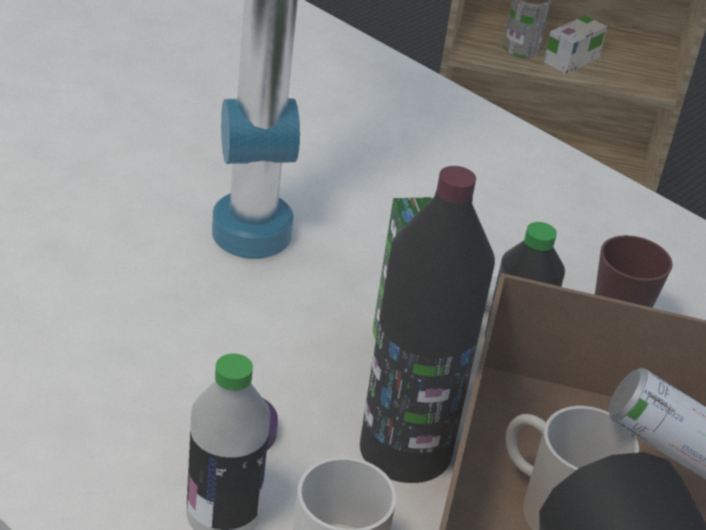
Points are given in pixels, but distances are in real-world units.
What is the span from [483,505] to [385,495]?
131 millimetres

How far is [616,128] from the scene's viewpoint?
10.570ft

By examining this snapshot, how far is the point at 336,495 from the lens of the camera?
116.0 cm

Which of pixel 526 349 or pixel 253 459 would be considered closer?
pixel 253 459

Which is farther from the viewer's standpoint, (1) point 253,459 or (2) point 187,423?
(2) point 187,423

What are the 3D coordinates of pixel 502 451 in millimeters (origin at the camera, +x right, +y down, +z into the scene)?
(141, 176, 1275)

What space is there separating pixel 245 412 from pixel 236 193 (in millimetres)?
408

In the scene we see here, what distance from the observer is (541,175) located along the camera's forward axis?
1657 mm

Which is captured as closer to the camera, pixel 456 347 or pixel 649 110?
pixel 456 347

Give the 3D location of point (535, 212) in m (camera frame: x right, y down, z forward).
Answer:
(0.215, -0.062, 1.594)

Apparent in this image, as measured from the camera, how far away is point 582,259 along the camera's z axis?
1532 millimetres

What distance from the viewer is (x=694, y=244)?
1.58 metres

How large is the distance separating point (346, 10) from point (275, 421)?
254.6 centimetres

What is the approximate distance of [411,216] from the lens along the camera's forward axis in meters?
1.27

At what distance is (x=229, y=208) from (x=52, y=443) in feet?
1.19

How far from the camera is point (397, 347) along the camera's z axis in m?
1.15

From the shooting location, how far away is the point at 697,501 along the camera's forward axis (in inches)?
49.32
